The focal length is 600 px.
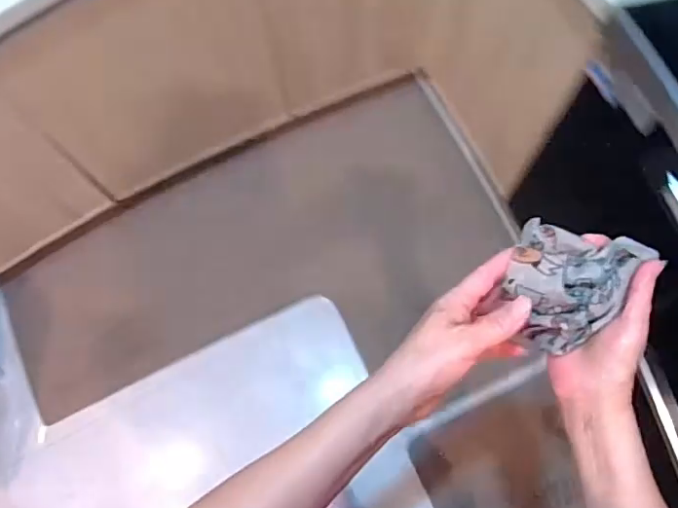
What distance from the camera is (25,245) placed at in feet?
4.062

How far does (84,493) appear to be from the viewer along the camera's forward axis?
1206 mm

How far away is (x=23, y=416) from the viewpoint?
1288 mm

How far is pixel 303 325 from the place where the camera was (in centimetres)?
137.4

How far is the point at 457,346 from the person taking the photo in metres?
0.376

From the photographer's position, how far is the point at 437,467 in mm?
1205

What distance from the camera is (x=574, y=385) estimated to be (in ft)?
1.284

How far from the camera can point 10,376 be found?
128.6 centimetres
